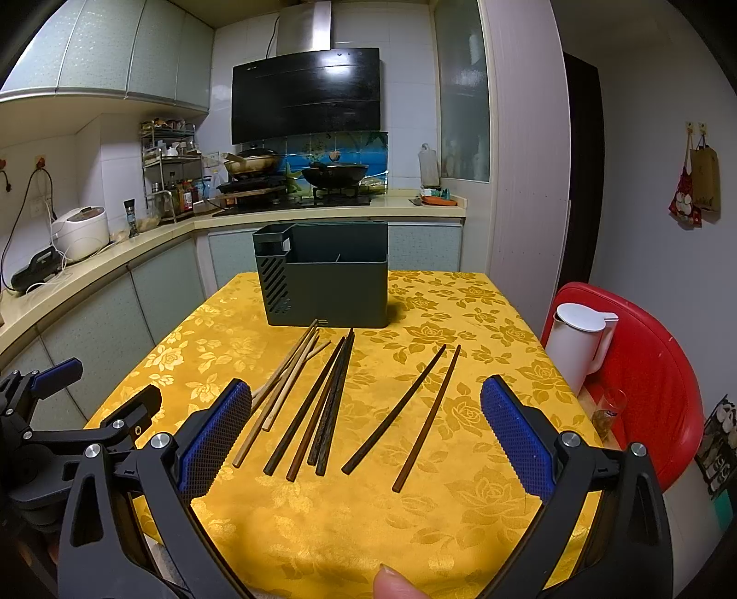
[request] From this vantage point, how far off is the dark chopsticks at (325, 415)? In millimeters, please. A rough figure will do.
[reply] ~288 mm
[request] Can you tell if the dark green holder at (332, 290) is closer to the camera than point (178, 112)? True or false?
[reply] true
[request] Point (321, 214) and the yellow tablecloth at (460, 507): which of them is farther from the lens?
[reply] point (321, 214)
